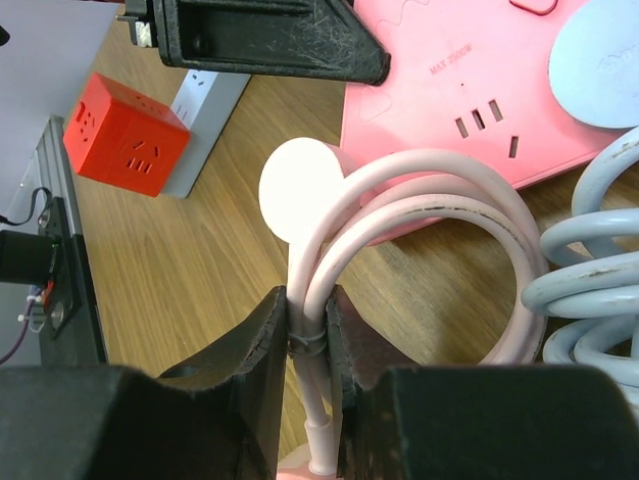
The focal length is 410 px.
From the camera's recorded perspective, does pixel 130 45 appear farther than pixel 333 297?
Yes

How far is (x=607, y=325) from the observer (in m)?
0.14

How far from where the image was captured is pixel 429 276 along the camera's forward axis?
19.2cm

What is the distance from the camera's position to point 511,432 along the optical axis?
0.101 feet

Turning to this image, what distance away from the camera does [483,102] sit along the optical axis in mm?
145

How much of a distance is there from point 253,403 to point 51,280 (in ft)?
1.74

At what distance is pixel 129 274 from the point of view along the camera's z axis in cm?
38.8

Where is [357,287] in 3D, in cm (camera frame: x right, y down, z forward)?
(2.1, 2.5, 21.6)

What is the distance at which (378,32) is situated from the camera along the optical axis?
15.7 cm

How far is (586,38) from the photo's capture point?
0.12 m

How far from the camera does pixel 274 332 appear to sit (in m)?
0.10

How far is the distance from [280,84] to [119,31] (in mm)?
375

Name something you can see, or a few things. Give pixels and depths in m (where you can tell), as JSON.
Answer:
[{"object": "coiled light-blue cable", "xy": [597, 290]}, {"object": "white round disc", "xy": [296, 188], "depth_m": 0.138}, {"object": "doubled pink cable", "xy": [316, 290]}]

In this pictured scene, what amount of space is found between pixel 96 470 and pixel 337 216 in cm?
9.9

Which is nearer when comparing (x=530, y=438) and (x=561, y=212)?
(x=530, y=438)

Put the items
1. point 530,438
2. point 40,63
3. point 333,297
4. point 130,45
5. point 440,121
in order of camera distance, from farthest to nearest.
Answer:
point 40,63
point 130,45
point 440,121
point 333,297
point 530,438

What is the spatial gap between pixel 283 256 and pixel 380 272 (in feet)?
0.24

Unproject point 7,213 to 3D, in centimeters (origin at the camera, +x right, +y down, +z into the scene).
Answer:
(-57.5, -4.8, 74.2)
